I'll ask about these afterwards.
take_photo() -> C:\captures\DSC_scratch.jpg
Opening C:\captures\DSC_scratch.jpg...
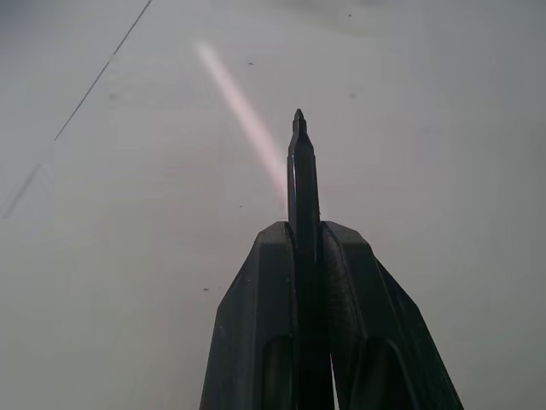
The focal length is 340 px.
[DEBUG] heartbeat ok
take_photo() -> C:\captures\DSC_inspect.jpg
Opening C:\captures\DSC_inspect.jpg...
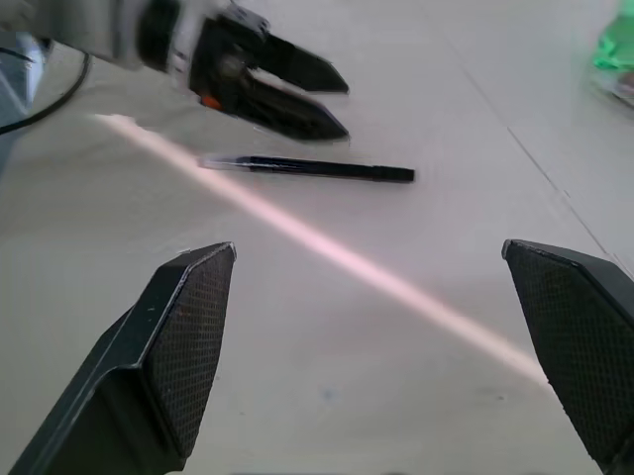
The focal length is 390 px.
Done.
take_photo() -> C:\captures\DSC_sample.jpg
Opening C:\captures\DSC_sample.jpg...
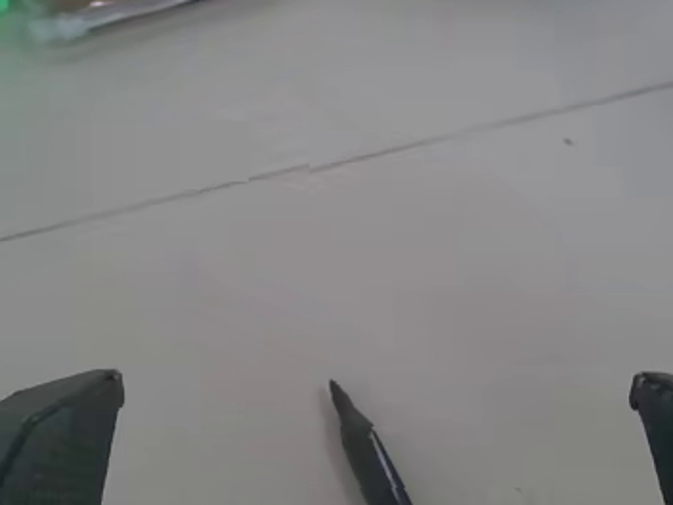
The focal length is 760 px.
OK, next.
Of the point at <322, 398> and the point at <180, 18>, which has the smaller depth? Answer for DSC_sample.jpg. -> The point at <322, 398>.
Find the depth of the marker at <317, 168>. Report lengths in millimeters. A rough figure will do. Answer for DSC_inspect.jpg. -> 287 millimeters.
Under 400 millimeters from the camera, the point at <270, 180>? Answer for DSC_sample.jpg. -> Yep.
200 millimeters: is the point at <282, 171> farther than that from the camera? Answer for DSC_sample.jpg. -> Yep.
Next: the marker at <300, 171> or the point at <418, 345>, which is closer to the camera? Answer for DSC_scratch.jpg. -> The point at <418, 345>.
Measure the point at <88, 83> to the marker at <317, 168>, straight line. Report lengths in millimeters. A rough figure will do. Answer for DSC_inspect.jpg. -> 226 millimeters.
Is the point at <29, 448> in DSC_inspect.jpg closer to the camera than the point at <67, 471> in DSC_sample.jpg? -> Yep.
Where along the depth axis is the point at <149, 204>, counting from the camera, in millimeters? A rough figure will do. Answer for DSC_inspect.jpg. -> 265 millimeters.
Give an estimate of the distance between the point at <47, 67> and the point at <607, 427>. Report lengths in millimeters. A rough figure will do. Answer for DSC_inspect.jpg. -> 451 millimeters.
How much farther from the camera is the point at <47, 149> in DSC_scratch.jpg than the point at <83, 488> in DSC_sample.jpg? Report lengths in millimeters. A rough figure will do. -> 156 millimeters.
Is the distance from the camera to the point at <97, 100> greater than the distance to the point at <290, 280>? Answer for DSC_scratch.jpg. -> Yep.
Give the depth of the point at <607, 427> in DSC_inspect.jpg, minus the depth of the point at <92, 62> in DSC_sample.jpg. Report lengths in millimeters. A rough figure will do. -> -279 millimeters.
